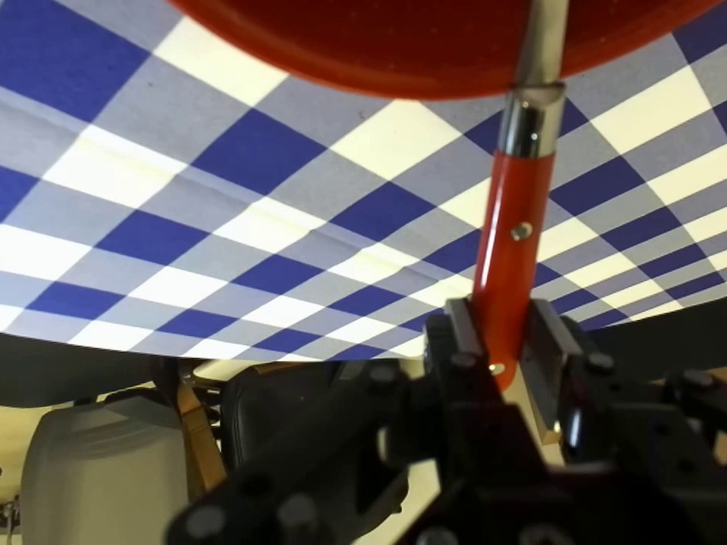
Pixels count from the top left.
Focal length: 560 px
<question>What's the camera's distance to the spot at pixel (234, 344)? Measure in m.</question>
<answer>The camera is 0.45 meters from the spot at pixel (234, 344).</answer>
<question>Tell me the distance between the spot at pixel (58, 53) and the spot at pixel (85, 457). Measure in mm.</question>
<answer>It's about 1408 millimeters.</answer>
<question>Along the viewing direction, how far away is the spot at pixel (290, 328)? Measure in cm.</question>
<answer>I'd estimate 44 centimeters.</answer>
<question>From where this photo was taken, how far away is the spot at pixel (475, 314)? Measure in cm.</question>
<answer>Maybe 16 centimeters.</answer>
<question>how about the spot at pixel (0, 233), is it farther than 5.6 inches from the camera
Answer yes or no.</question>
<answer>yes</answer>
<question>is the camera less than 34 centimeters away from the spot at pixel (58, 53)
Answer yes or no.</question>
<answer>yes</answer>
